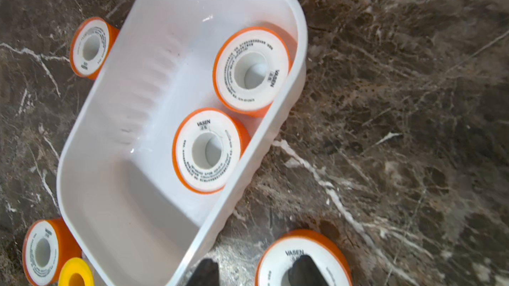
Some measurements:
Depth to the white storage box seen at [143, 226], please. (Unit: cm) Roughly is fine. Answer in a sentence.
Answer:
Measured from the camera, the white storage box seen at [143, 226] is 25cm away.
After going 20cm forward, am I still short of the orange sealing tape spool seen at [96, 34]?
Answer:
Yes
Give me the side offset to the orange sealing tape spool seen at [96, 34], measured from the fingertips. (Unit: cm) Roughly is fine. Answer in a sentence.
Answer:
The TCP must translate sideways to align with the orange sealing tape spool seen at [96, 34], by 20cm to the left.
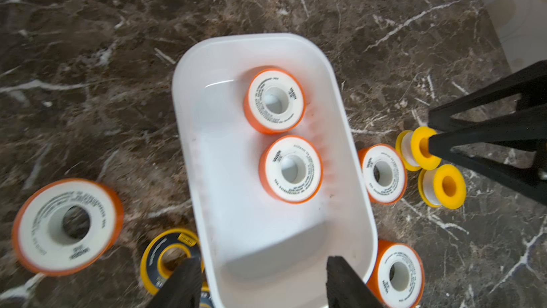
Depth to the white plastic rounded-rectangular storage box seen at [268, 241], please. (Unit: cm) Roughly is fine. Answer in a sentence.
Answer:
Measured from the camera, the white plastic rounded-rectangular storage box seen at [268, 241] is 25cm away.
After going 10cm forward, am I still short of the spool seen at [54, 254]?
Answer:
No
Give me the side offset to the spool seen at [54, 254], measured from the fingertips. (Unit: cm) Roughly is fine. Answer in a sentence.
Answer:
The TCP must translate sideways to align with the spool seen at [54, 254], by 17cm to the left.
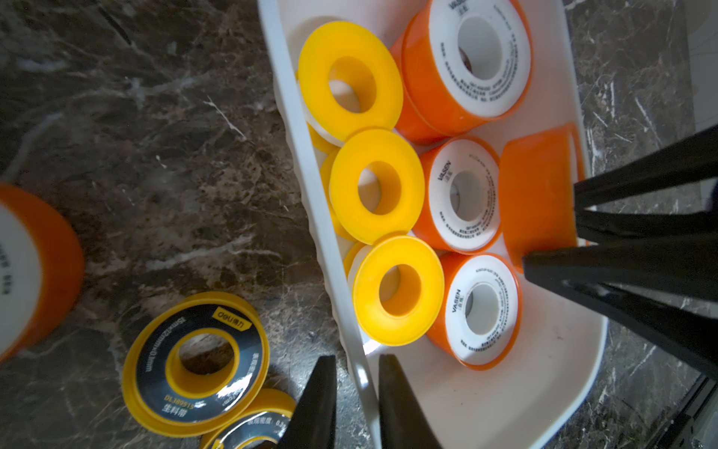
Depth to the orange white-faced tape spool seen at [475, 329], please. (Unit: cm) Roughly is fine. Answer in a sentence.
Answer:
Measured from the camera, the orange white-faced tape spool seen at [475, 329] is 17cm away.
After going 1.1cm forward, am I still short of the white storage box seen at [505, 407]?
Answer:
Yes
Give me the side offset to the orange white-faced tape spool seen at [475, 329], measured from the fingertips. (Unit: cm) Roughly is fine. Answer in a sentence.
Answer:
The TCP must translate sideways to align with the orange white-faced tape spool seen at [475, 329], by 8cm to the right.
